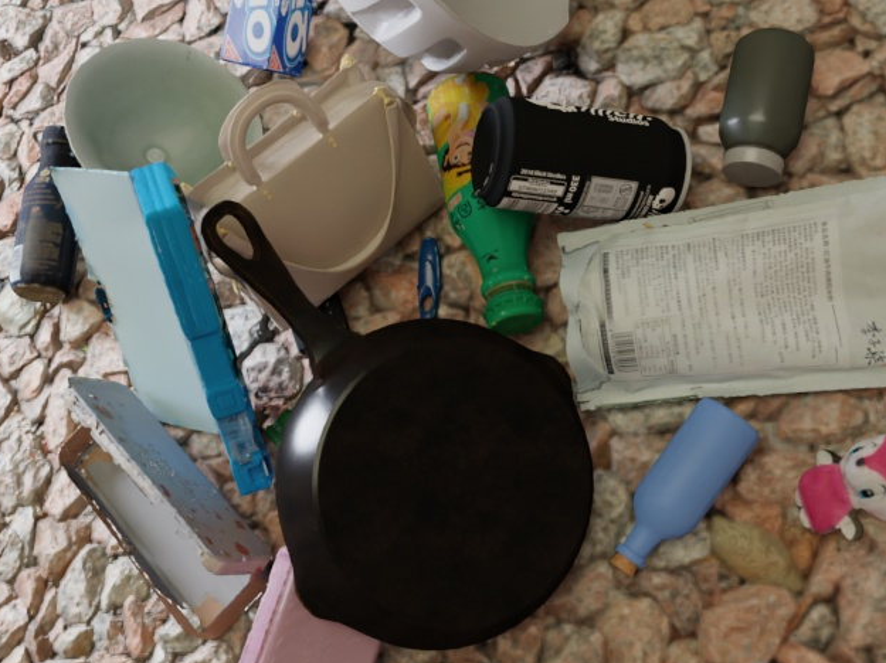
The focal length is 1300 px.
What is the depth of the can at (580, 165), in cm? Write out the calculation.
Endpoints: (471, 149), (690, 179)
Actual size ≈ 16.1 cm
Apparent size = √((690 − 471)² + (179 − 149)²) = 221 px
Depth = focal length × actual size / apparent size = 1300 × 16.1 / 221 = 94.7 cm
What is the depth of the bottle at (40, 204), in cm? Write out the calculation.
Endpoints: (57, 125), (41, 302)
Actual size ≈ 15.9 cm
Apparent size = √((57 − 41)² + (302 − 125)²) = 178 px
Depth = focal length × actual size / apparent size = 1300 × 15.9 / 178 = 116.1 cm
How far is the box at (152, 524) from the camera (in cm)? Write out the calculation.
Endpoints: (68, 380), (257, 597)
Actual size ≈ 22.5 cm
Apparent size = √((257 − 68)² + (597 − 380)²) = 288 px
Depth = focal length × actual size / apparent size = 1300 × 22.5 / 288 = 101.6 cm
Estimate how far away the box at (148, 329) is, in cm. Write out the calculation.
Endpoints: (114, 169), (240, 493)
Actual size ≈ 26.2 cm
Apparent size = √((240 − 114)² + (493 − 169)²) = 348 px
Depth = focal length × actual size / apparent size = 1300 × 26.2 / 348 = 97.9 cm
